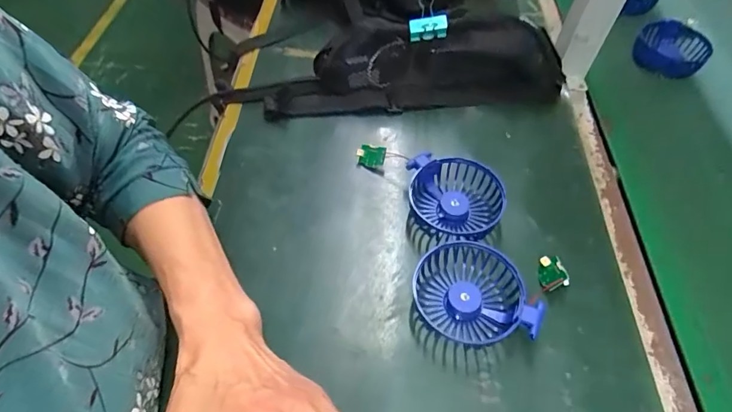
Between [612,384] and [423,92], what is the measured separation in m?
0.347

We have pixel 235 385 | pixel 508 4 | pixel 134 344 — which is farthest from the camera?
pixel 508 4

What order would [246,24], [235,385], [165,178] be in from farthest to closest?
[246,24]
[165,178]
[235,385]

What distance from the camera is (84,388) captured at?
246 millimetres

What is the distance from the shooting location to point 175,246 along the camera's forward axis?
312mm

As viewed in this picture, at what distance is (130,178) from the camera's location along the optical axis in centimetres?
33.3

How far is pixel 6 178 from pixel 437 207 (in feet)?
1.072

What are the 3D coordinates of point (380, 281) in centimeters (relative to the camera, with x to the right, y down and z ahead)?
(1.3, 6.7, 39.7)

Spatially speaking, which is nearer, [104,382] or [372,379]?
[104,382]

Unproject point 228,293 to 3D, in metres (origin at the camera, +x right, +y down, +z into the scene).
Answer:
(-0.096, 0.061, 0.309)

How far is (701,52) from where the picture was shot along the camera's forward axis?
21.88 inches

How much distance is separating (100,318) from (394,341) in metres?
0.212

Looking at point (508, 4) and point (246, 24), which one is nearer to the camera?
point (508, 4)

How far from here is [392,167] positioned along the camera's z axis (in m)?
0.478

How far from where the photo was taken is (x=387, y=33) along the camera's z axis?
20.00 inches

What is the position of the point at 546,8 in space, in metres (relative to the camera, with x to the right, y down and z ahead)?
(0.290, -0.317, 0.711)

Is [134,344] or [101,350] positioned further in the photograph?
[134,344]

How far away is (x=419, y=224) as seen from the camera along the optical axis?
0.424m

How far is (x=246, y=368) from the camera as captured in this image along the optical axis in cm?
26.1

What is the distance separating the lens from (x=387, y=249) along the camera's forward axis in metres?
0.416

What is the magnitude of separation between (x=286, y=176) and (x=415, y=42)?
0.698 feet

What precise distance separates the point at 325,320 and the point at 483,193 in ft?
0.652

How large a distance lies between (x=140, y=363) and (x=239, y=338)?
0.074m
